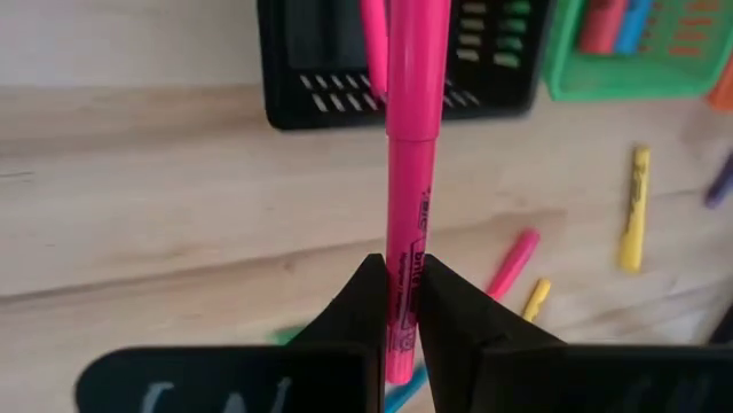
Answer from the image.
the surface at (x=110, y=337) behind the surface at (x=245, y=68) (depth)	1.4 inches
3D distance between the surface at (x=110, y=337) and the surface at (x=180, y=108)	5.2 inches
3D distance between the surface at (x=401, y=171) and the surface at (x=378, y=152)	4.9 inches
the surface at (x=378, y=152) or the surface at (x=401, y=171) farther away	the surface at (x=378, y=152)
depth order the surface at (x=191, y=271) vs the surface at (x=180, y=108) - farther	the surface at (x=191, y=271)
the surface at (x=283, y=164) distance to camera	7.4 inches
